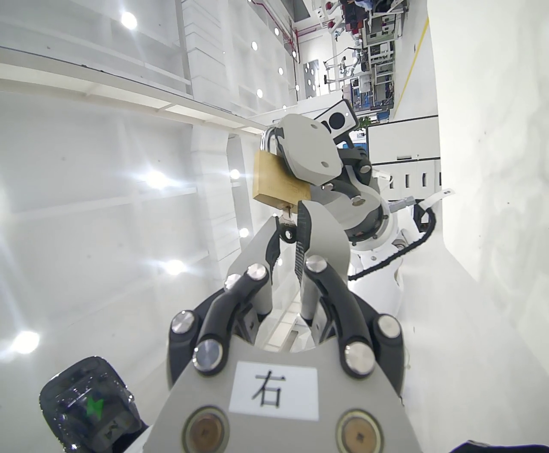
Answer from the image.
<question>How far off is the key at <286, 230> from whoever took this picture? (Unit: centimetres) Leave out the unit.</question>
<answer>15</answer>
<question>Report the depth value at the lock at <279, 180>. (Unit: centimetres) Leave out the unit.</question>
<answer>16</answer>
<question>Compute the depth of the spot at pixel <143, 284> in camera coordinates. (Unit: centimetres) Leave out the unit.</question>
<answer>314</answer>
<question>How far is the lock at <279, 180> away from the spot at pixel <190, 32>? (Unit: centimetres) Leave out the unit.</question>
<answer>515</answer>
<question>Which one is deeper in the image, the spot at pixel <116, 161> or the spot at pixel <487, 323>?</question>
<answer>spot at pixel <116, 161></answer>
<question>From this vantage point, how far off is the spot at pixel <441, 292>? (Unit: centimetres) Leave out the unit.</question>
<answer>217</answer>
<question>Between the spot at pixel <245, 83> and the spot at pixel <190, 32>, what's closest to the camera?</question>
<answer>spot at pixel <190, 32></answer>
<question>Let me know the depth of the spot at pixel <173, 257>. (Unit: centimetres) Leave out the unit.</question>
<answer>359</answer>
